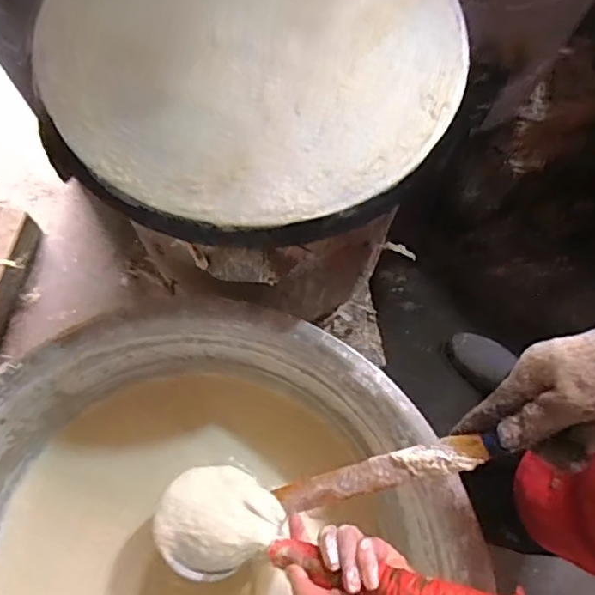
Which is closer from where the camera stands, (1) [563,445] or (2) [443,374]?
(1) [563,445]

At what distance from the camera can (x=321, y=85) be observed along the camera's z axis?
0.48 metres

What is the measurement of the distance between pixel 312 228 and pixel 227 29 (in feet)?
0.66

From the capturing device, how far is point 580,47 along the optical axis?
3.128 ft

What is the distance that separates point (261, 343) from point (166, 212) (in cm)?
20.8

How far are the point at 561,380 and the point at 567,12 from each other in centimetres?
57.0

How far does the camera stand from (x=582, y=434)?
1.368 ft

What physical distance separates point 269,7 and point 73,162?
227mm

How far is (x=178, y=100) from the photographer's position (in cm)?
47.7

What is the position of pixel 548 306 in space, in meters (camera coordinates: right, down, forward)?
(0.686, 0.022, 1.539)

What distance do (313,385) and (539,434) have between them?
287 mm

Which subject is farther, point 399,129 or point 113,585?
point 113,585

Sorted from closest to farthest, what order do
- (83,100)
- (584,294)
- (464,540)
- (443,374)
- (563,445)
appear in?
(563,445)
(83,100)
(464,540)
(443,374)
(584,294)

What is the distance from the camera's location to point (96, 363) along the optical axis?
641mm

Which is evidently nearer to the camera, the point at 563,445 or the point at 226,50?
the point at 563,445

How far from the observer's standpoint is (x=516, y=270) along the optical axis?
1.53m

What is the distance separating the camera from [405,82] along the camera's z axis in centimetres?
49.4

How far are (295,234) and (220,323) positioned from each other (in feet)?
0.57

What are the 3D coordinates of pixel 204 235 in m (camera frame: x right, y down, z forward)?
(-0.077, -0.052, 0.462)

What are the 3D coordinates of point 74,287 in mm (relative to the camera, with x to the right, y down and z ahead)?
(-573, -28, 1427)

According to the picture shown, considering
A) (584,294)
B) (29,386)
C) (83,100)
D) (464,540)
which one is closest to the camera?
(83,100)

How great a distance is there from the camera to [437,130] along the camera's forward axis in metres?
0.49

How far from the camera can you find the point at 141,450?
0.68 metres
